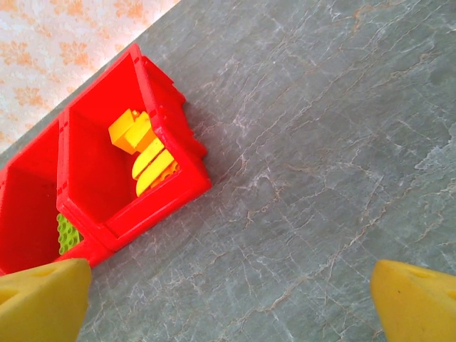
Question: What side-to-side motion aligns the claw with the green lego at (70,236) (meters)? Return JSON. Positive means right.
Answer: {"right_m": -0.189}

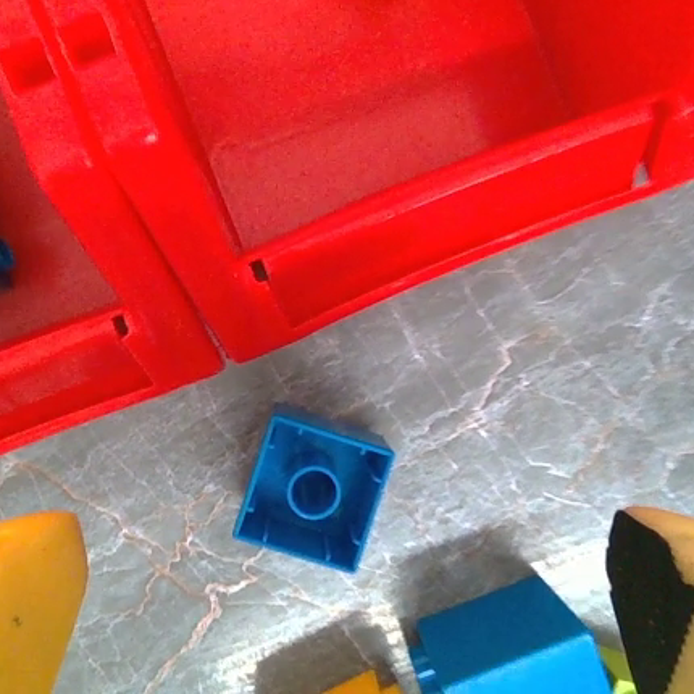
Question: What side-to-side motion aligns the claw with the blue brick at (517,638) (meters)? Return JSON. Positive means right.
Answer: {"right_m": 0.045}

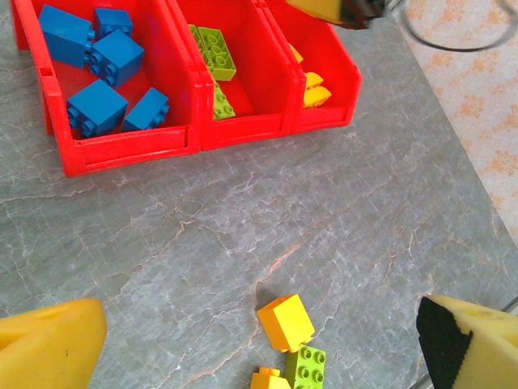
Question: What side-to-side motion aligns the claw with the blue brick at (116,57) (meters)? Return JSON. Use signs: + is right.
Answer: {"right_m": -0.136}

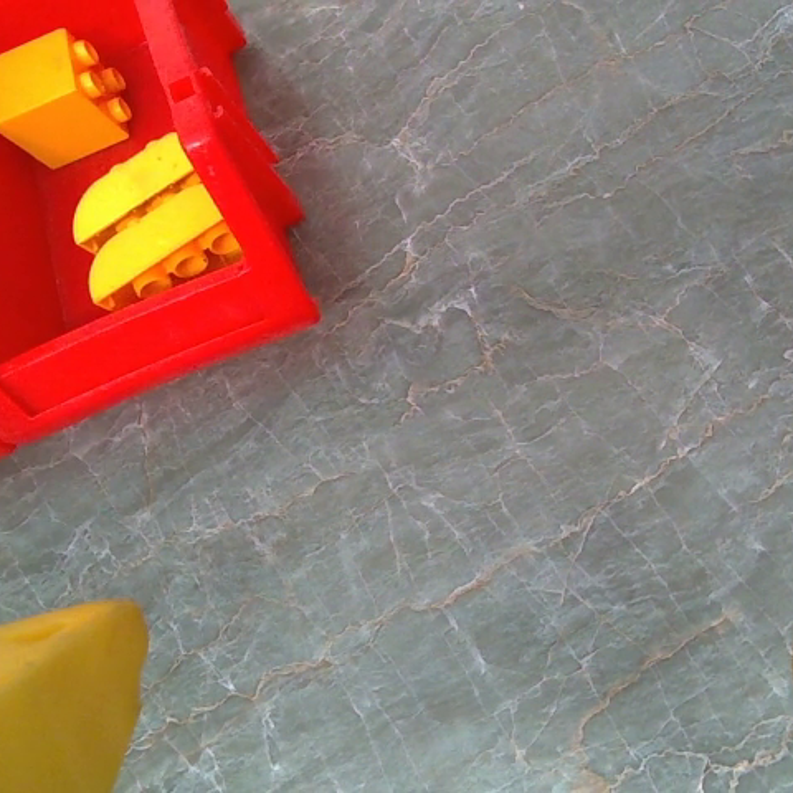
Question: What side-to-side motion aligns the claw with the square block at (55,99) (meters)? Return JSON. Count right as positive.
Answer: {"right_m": -0.161}

